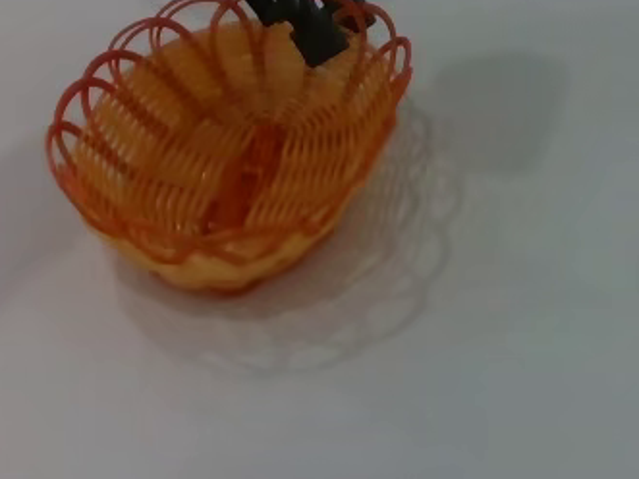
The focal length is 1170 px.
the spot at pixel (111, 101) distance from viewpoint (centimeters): 47.3
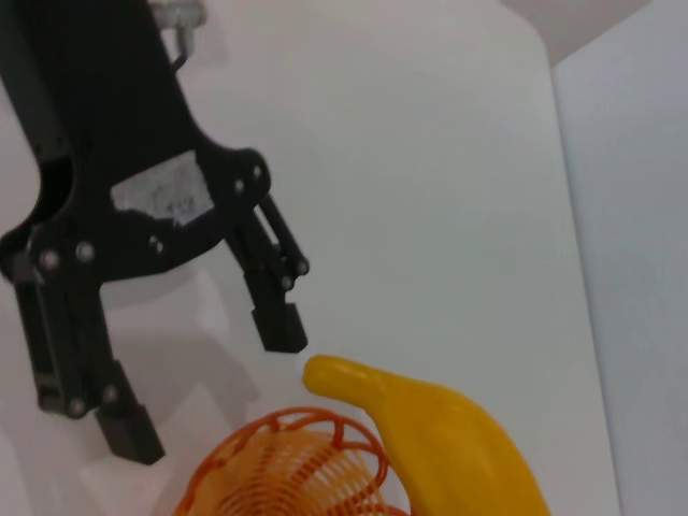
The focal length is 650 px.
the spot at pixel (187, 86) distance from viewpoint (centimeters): 33.3
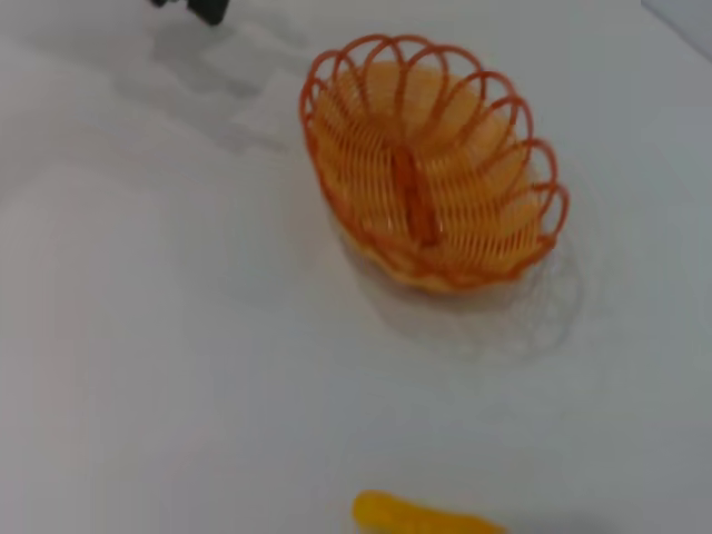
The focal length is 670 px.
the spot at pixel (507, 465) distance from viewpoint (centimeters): 27.2
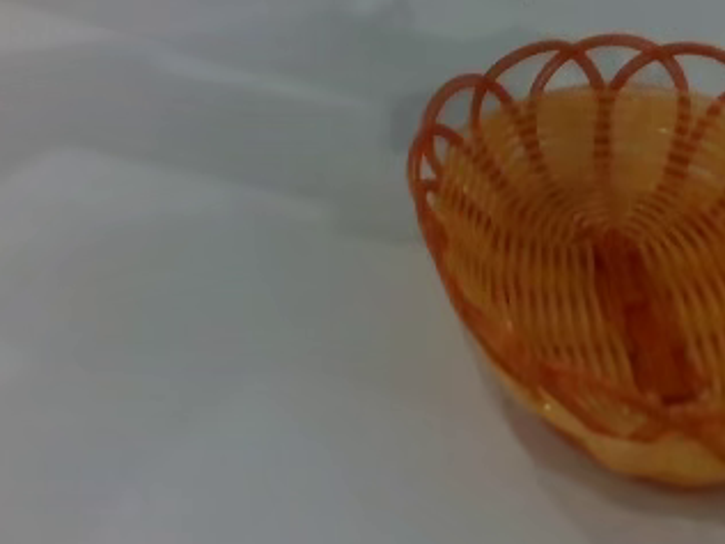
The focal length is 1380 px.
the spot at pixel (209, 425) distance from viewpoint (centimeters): 37.3
